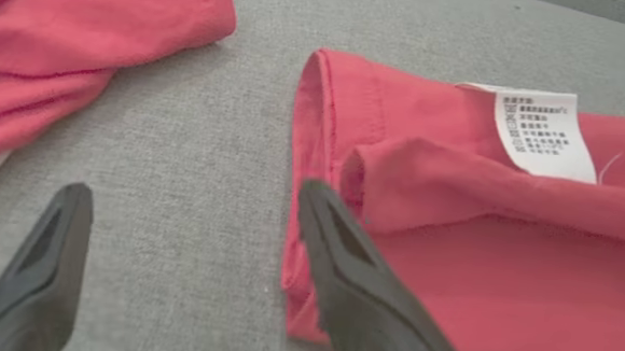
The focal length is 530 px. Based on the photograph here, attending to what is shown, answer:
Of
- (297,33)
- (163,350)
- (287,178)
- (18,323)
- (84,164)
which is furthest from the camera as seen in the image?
(297,33)

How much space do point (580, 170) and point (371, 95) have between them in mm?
70

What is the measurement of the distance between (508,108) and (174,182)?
11.7cm

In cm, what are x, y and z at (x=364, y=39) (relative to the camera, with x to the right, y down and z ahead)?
(2.5, -6.7, 26.9)

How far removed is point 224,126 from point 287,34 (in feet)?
0.25

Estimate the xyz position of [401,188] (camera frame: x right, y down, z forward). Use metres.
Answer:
(0.024, 0.004, 0.159)

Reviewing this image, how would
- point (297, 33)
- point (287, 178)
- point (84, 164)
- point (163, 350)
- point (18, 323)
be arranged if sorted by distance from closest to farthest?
point (18, 323) → point (163, 350) → point (84, 164) → point (287, 178) → point (297, 33)

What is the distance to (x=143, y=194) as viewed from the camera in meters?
0.16

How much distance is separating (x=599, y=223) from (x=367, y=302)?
12.0 cm

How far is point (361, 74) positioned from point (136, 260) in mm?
108

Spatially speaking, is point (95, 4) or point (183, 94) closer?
point (95, 4)

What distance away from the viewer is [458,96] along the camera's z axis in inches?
8.42

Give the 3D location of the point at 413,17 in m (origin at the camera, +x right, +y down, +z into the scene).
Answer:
(0.054, -0.087, 0.305)

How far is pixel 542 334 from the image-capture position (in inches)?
6.63

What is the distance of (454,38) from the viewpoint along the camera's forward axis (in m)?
0.30

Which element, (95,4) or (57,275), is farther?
(95,4)

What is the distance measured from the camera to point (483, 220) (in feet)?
0.61

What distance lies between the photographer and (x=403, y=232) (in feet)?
0.56

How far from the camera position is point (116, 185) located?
0.16m

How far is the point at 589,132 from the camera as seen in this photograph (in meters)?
0.21

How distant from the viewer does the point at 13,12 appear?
0.523ft

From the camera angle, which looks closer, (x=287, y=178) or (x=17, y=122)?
(x=17, y=122)

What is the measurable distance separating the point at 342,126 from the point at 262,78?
0.05 m
